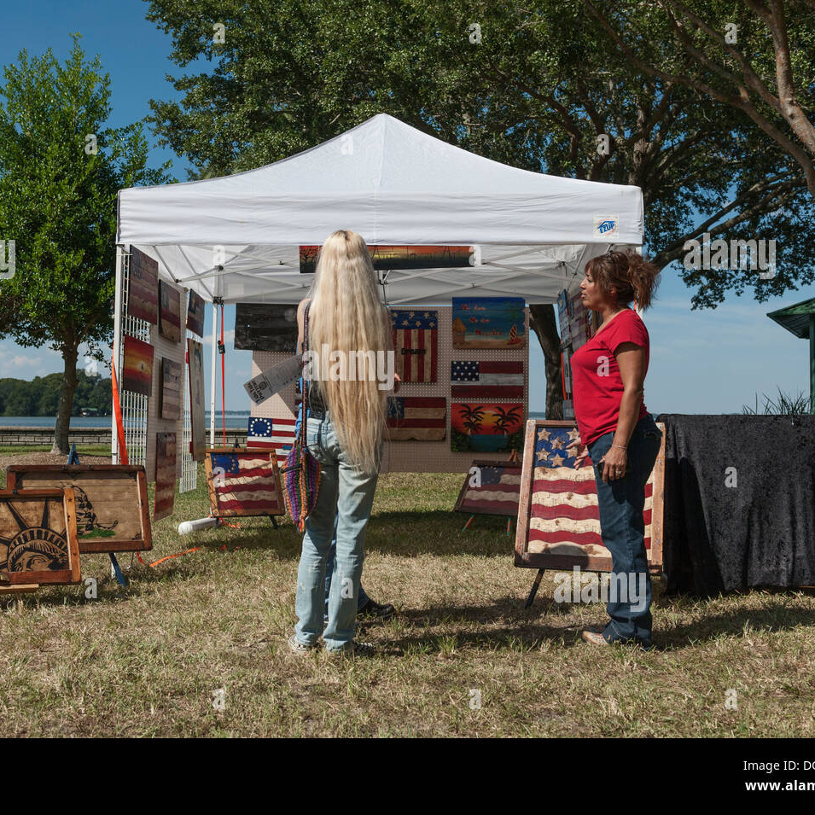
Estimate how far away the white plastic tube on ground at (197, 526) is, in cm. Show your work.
Edges: (177, 529), (218, 520)
Real size: about 41.6 cm
Apparent size = sqrt((218 - 177)^2 + (529 - 520)^2) = 42 px
Focal length: about 780 px
Distance = focal length * real size / apparent size = 780 * 41.6 / 42 = 772.6 cm
